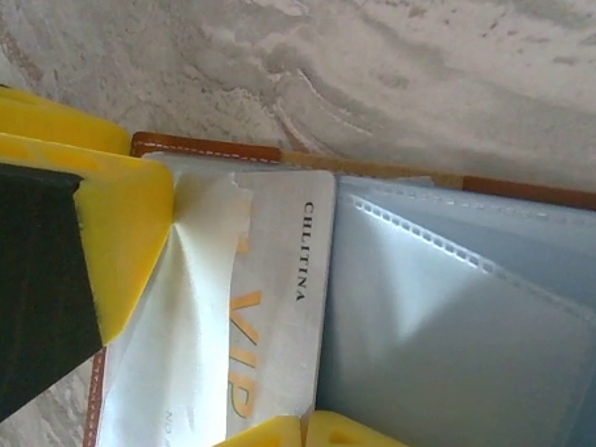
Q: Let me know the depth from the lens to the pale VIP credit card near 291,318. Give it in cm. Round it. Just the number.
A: 10
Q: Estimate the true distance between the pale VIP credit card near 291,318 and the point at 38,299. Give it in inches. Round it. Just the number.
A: 2
